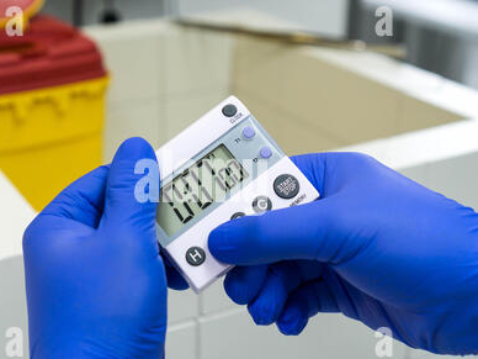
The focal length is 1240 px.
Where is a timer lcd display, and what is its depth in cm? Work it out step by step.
Pixel: (198, 189)
Edge pixels: (159, 223), (234, 158)
Size in pixels = sqrt((234 - 159)^2 + (223 - 158)^2) = 99 px
Actual size ≈ 4.3 cm
Depth = focal length * actual size / size in pixels = 1240 * 4.3 / 99 = 53.9 cm
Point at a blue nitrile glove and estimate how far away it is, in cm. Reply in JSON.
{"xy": [97, 274], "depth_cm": 51.0}
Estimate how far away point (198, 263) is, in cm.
53.2
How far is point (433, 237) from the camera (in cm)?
52.9
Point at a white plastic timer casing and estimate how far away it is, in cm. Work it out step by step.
Pixel: (238, 200)
Edge pixels: (189, 281), (248, 111)
Size in pixels = sqrt((248 - 189)^2 + (281 - 111)^2) = 180 px
Actual size ≈ 7.8 cm
Depth = focal length * actual size / size in pixels = 1240 * 7.8 / 180 = 53.7 cm
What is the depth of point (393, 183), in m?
0.544
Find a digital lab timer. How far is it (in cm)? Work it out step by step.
Pixel: (221, 185)
Edge pixels: (169, 259), (260, 126)
Size in pixels = sqrt((260 - 169)^2 + (259 - 126)^2) = 161 px
Actual size ≈ 7.0 cm
Depth = focal length * actual size / size in pixels = 1240 * 7.0 / 161 = 53.9 cm
